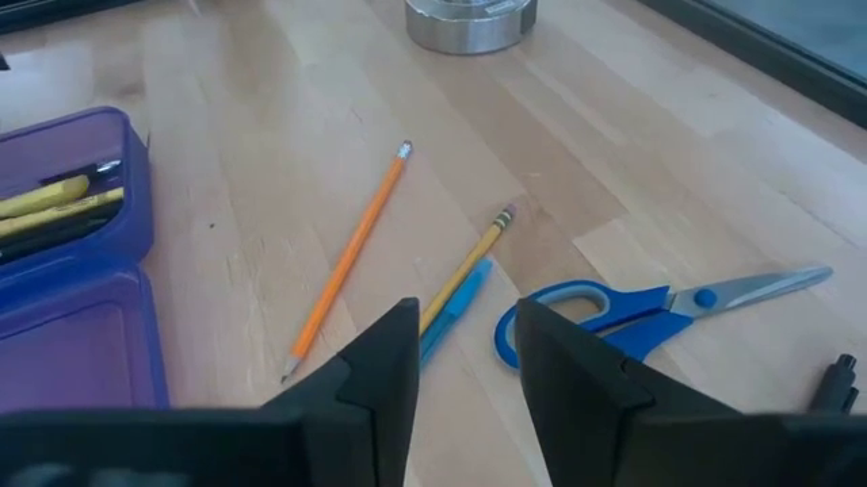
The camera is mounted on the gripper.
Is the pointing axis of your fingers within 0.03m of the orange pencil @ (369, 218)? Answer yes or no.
No.
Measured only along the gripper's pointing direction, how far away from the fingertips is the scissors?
0.10m.
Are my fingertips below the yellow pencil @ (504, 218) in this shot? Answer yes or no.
Yes.
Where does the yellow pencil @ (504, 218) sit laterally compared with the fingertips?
Right: 0.03m.
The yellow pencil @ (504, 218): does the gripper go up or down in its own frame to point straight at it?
Down.
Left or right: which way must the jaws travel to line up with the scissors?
Right.
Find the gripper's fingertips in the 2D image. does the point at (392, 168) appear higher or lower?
Higher.
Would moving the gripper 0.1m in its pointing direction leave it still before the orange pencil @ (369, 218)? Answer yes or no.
Yes.
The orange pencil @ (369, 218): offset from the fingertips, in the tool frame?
Left: 0.05m, down: 0.03m and forward: 0.17m.
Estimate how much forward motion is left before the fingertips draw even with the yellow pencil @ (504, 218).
0.17m.
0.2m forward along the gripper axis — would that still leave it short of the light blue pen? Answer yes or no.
No.
